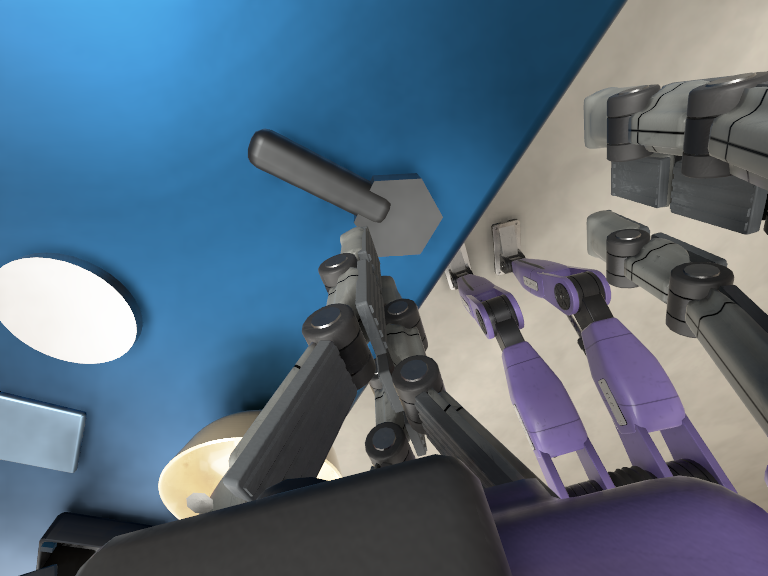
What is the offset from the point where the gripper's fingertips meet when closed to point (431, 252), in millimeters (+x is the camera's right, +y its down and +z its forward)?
(35, -37, 86)

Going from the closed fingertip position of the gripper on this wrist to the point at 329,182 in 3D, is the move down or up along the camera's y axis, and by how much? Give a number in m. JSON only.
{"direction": "up", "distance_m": 0.071}

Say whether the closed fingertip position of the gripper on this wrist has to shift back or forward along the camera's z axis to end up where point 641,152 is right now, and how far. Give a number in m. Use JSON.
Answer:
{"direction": "back", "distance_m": 0.038}

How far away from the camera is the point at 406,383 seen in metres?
0.097

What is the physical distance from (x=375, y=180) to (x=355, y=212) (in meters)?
0.022

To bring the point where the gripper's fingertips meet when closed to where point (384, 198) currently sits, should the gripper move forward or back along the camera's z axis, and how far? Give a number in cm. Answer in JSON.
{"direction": "forward", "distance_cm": 4.5}

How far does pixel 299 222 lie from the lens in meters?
0.222

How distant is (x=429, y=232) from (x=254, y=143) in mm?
113

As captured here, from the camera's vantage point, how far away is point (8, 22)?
0.163 m

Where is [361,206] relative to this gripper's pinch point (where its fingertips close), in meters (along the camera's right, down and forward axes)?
(-0.013, -0.060, 0.044)

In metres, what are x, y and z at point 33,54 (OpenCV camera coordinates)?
(-0.180, -0.120, 0.169)

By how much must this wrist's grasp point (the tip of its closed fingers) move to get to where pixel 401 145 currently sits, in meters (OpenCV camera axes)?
(0.011, -0.099, 0.050)

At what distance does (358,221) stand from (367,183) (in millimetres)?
23

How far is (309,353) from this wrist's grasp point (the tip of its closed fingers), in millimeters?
76

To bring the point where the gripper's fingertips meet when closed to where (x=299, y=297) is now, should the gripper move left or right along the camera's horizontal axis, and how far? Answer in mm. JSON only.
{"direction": "left", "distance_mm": 64}

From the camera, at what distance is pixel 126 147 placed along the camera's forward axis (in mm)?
193

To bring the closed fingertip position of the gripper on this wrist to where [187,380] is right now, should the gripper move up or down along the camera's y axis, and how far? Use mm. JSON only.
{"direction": "down", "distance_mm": 68}

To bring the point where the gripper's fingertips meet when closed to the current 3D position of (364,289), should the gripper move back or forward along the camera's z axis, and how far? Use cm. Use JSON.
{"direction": "back", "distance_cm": 5.6}

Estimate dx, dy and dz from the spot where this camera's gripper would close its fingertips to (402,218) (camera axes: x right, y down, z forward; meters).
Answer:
(0.012, -0.054, 0.052)

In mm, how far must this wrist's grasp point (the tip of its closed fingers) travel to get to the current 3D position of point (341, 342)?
70
